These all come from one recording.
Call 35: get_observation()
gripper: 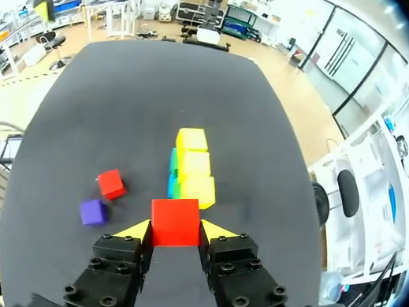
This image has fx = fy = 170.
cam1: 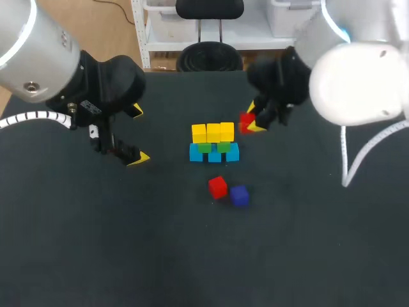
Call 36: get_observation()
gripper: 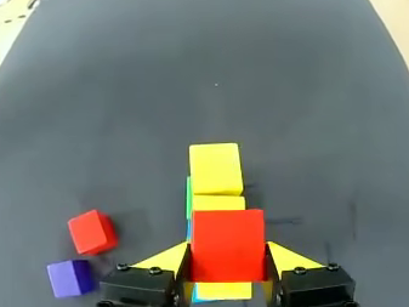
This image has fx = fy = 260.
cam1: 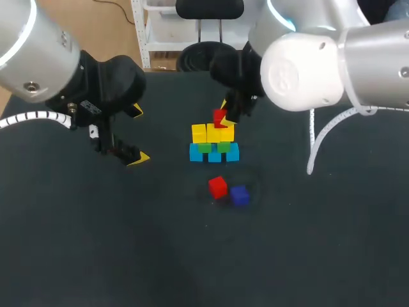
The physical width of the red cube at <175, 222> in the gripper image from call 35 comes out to 3.1 centimetres.
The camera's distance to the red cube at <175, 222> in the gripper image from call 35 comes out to 10.0 centimetres.
